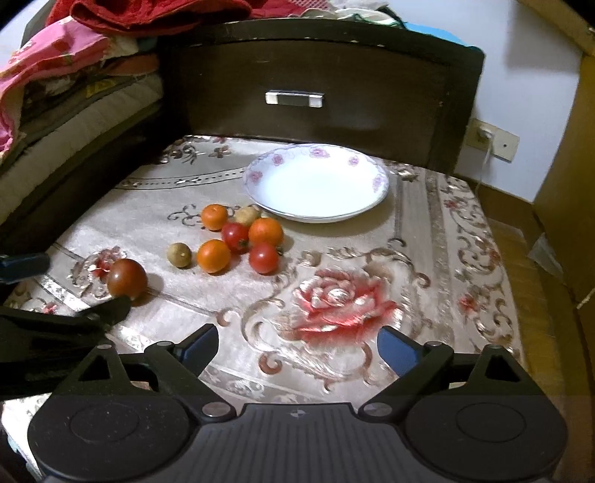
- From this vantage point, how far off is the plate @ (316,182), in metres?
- about 0.360 metres
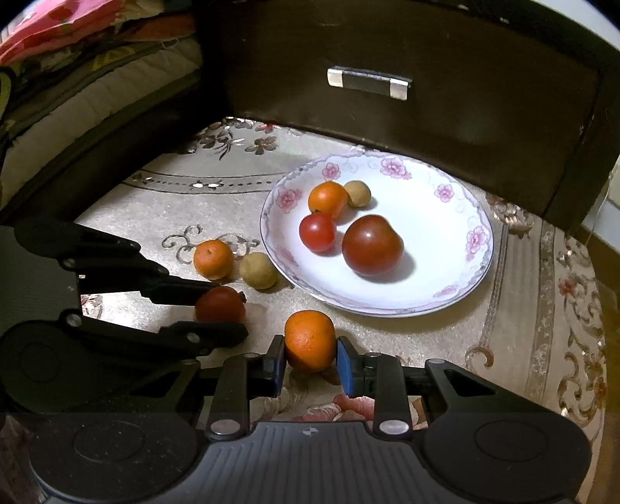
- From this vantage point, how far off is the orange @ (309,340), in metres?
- about 0.131 metres
